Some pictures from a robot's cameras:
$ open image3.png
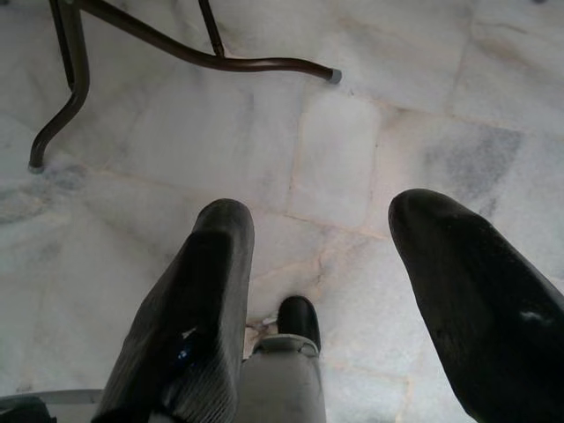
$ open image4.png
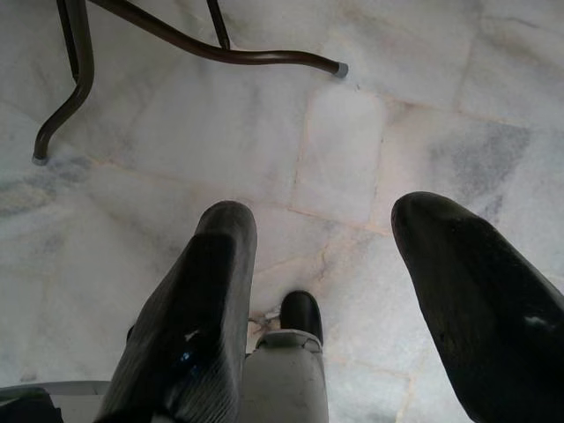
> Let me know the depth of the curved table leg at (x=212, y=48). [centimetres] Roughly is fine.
about 55 centimetres
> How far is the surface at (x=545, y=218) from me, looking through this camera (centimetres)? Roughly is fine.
about 63 centimetres
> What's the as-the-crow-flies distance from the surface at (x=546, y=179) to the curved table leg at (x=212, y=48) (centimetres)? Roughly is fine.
about 62 centimetres
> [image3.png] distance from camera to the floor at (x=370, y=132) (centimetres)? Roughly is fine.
about 68 centimetres
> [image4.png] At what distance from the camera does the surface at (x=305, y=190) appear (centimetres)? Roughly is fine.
about 67 centimetres
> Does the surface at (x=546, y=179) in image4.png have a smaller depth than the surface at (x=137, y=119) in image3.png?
yes
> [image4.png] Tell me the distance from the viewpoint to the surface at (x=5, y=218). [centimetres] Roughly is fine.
about 72 centimetres
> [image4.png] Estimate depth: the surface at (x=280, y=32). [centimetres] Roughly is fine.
about 72 centimetres
